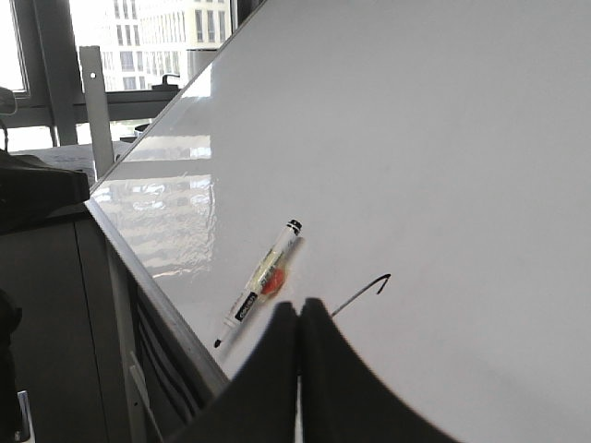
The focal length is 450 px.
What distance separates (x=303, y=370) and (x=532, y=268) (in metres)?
0.258

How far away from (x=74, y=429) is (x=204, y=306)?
0.793 meters

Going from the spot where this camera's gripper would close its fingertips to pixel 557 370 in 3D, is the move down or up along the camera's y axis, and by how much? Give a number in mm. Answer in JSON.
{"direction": "down", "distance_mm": 58}

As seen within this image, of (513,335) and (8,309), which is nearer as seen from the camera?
(513,335)

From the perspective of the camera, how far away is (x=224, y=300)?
46.2 centimetres

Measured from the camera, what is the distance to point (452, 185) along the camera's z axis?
373 mm

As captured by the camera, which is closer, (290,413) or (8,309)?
(290,413)

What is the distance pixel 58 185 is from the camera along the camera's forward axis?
350 mm

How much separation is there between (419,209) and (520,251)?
91 mm

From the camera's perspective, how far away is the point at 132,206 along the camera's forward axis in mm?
747

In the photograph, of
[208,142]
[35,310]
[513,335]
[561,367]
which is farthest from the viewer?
[35,310]

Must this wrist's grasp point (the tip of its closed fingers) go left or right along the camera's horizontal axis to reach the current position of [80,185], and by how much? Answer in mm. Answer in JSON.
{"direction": "left", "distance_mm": 173}

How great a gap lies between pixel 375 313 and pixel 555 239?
0.133 meters

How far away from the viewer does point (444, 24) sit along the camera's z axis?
0.512m

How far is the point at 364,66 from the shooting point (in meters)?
0.566

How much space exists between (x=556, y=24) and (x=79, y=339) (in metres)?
1.019

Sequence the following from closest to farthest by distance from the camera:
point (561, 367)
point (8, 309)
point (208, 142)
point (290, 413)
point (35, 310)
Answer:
point (290, 413) < point (561, 367) < point (8, 309) < point (208, 142) < point (35, 310)

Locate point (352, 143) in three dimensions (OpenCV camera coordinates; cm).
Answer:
(5.7, -7.4, 48.9)

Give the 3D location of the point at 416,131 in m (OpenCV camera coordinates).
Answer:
(0.113, -0.077, 0.436)

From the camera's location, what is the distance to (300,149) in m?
0.546

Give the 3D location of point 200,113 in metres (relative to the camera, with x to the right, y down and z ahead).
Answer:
(-0.175, -0.176, 0.806)

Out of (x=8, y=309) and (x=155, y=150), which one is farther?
(x=155, y=150)

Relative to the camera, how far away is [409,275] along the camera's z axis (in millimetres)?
347

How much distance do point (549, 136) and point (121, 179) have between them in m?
0.726

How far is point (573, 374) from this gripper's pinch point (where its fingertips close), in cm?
21.0

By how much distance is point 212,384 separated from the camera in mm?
394

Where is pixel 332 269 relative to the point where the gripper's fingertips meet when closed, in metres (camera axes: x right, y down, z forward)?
(0.029, 0.019, 0.282)
